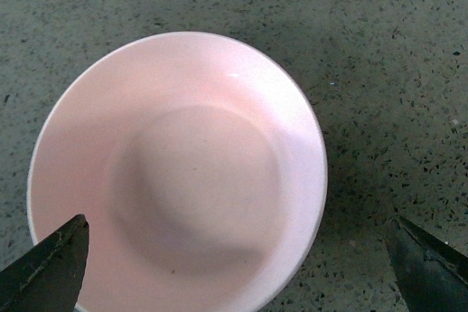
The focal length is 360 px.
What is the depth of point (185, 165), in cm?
17.8
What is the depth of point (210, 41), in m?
0.147
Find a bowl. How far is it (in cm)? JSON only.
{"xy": [182, 185], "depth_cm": 17.5}
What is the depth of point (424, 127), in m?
0.167
